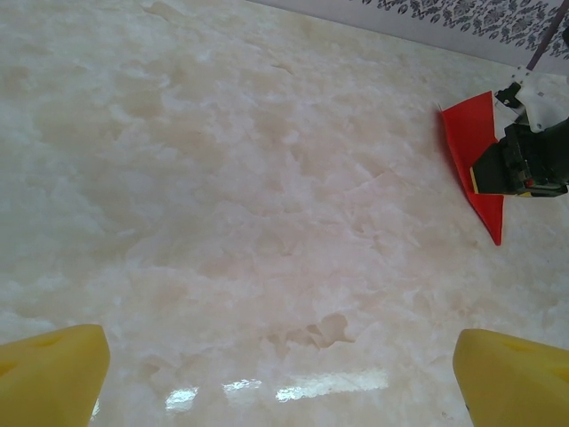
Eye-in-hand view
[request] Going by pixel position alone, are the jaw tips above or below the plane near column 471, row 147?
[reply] below
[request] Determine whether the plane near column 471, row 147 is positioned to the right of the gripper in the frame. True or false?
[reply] true
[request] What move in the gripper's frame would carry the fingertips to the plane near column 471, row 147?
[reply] right by 23.2 cm, down by 3.8 cm, forward by 35.1 cm
